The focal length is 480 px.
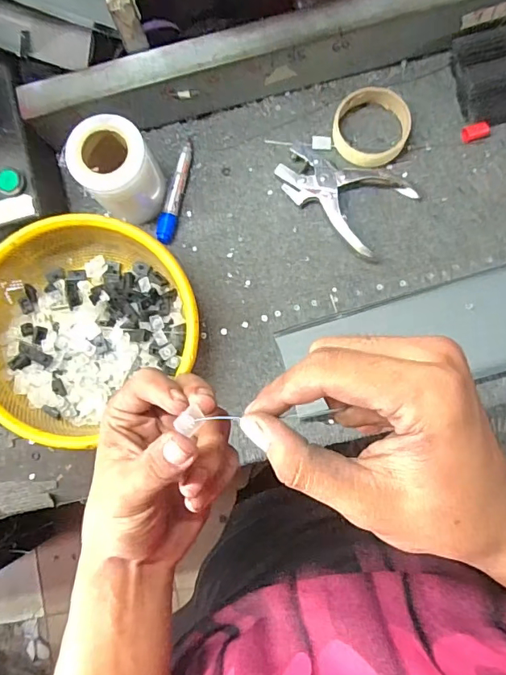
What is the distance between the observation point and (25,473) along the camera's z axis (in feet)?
1.80

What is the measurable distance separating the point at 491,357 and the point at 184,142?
42.6 centimetres

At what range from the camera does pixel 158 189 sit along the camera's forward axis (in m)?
0.55

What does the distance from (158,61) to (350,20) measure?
0.21m

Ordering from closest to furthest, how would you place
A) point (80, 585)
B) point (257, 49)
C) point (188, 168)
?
point (80, 585)
point (257, 49)
point (188, 168)

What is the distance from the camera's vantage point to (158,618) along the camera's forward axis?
1.007 ft

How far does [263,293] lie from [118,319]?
6.52 inches

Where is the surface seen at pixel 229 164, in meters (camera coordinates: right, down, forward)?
(-0.028, -0.206, 0.575)

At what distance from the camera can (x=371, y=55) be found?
0.53 metres

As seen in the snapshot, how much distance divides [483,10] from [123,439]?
1.904 feet

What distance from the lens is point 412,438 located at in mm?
199

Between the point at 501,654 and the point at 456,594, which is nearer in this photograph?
the point at 501,654

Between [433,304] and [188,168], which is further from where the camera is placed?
[188,168]

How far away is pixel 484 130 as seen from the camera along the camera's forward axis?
1.798ft

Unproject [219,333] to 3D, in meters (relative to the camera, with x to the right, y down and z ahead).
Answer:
(-0.039, -0.005, 0.555)

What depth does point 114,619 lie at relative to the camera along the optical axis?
0.958 ft

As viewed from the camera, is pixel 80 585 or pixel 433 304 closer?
pixel 80 585

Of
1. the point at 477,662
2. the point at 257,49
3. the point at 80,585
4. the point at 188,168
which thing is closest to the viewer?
the point at 477,662

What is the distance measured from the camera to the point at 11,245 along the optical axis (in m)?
0.48

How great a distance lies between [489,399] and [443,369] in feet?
1.24

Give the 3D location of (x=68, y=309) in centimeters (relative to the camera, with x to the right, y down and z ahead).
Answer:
(-20.6, -3.1, 53.8)

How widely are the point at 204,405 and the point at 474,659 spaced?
0.19 meters

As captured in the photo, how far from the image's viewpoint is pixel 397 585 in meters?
0.30
